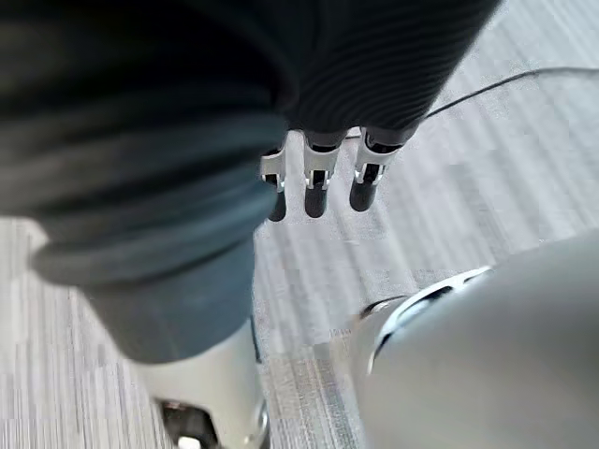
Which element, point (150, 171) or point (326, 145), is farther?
point (326, 145)

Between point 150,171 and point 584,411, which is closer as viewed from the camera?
point 150,171

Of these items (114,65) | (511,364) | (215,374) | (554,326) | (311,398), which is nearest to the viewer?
(114,65)

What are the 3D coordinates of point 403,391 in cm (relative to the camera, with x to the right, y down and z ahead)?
(5.8, 8.1, 14.7)

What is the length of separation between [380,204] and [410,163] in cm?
9.3

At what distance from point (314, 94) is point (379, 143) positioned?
6.6 centimetres

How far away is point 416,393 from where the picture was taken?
0.13 metres

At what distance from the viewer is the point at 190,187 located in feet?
0.16

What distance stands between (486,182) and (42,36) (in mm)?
578

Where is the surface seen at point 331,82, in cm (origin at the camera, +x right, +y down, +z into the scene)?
(0.9, -3.5, 6.4)

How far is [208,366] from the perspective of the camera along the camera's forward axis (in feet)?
0.20

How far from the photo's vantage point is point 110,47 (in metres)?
0.04

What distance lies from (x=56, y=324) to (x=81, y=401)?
229 mm

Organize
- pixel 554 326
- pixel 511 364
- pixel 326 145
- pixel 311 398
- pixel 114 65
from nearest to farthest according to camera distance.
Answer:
1. pixel 114 65
2. pixel 554 326
3. pixel 511 364
4. pixel 326 145
5. pixel 311 398

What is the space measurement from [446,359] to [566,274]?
51 mm

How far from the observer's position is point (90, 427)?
0.69 meters

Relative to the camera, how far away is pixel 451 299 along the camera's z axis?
0.13m

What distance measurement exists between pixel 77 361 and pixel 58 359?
79mm

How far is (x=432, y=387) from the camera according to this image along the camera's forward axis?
118 mm

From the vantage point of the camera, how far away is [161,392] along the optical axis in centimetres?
6.3

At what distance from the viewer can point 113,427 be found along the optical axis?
0.67 meters

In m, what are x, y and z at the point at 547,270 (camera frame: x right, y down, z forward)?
(0.091, 0.012, 0.100)

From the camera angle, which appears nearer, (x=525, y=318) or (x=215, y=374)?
(x=215, y=374)
